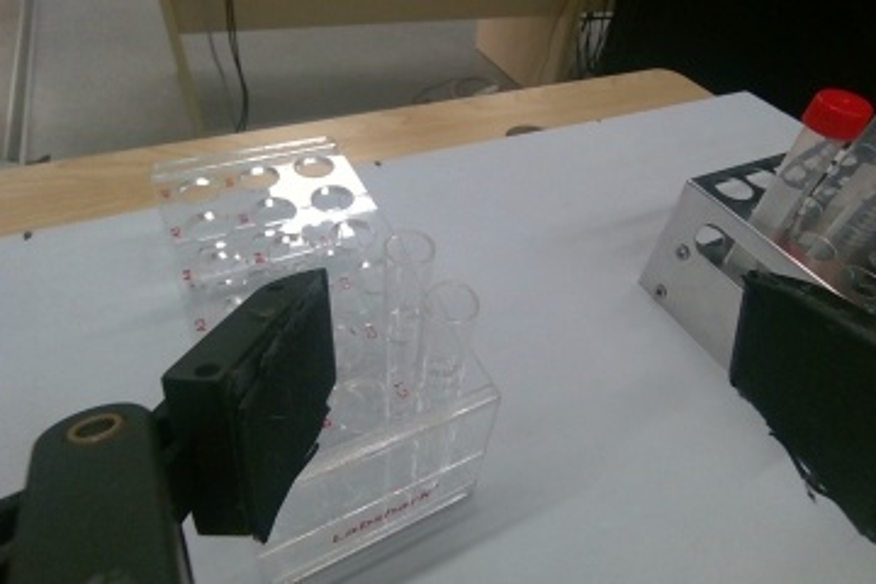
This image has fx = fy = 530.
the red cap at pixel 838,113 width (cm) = 2.0
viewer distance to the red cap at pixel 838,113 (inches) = 7.8
